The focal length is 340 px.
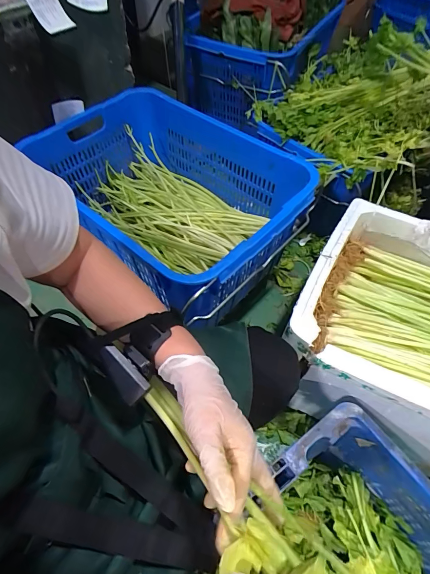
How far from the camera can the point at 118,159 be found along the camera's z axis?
0.96m

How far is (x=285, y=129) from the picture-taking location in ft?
3.17

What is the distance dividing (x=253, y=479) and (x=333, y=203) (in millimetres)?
840

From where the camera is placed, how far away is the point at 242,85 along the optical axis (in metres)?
1.05

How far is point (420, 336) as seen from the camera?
0.61 meters

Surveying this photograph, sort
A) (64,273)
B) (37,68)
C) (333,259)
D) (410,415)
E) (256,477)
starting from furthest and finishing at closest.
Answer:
(37,68) → (333,259) → (410,415) → (64,273) → (256,477)

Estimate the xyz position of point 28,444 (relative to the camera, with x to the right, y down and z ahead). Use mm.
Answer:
(-151, 127, 270)

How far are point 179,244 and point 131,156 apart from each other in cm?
35.8

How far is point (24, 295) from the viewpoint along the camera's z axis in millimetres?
278

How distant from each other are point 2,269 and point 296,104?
1028mm

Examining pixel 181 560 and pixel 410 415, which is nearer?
pixel 181 560

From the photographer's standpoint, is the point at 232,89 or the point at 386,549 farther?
the point at 232,89

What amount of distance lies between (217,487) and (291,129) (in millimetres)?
933

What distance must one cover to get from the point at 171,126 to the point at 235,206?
27.8 centimetres

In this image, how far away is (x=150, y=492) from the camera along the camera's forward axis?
0.40 metres

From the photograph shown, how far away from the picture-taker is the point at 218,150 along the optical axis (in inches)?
34.16

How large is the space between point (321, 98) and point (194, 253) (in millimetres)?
632

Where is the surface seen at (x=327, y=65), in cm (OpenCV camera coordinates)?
(38.8, -76.5, 115.7)

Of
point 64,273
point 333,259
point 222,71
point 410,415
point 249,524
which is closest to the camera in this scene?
point 249,524

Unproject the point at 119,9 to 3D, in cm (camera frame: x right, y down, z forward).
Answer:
(-26.1, -76.0, 91.8)

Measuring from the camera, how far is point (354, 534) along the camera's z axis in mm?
565

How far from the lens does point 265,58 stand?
97.3 centimetres

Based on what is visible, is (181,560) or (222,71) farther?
(222,71)
